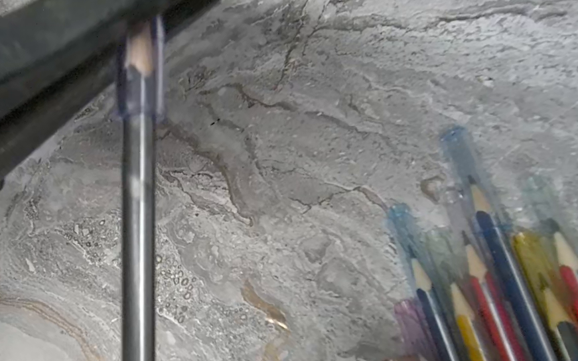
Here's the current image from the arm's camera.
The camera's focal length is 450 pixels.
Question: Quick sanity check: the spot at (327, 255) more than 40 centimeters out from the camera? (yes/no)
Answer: No

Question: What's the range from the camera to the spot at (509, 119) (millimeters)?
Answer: 242 millimeters

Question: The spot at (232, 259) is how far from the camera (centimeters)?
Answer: 22.9 centimeters

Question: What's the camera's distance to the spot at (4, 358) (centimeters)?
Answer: 22.0 centimeters

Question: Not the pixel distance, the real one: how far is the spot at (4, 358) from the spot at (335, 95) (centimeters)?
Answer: 23.5 centimeters

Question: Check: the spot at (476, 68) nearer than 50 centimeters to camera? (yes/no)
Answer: Yes

